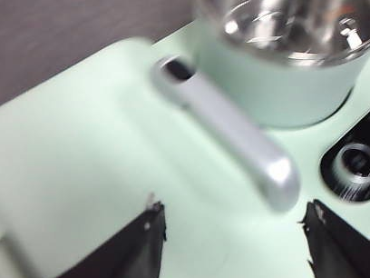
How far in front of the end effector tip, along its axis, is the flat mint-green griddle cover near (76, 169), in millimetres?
151mm.

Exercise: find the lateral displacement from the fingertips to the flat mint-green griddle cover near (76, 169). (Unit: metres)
From here, 0.113m left.

